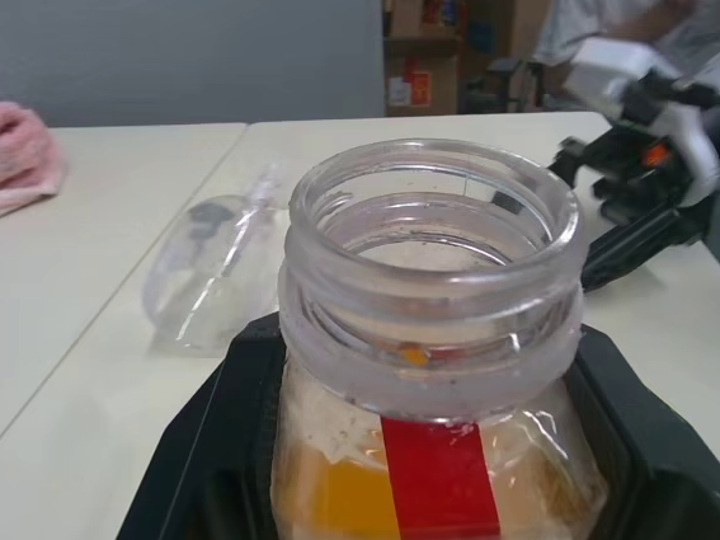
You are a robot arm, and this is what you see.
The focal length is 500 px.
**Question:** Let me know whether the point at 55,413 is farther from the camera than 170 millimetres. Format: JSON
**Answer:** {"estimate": true}

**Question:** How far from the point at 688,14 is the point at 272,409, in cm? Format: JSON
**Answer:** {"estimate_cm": 119}

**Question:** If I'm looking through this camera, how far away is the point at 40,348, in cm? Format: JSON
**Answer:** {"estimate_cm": 29}

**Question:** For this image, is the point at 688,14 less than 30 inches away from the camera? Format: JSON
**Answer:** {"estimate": false}

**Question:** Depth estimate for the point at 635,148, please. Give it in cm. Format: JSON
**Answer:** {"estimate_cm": 29}

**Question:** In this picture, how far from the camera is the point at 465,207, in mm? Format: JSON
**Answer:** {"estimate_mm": 77}

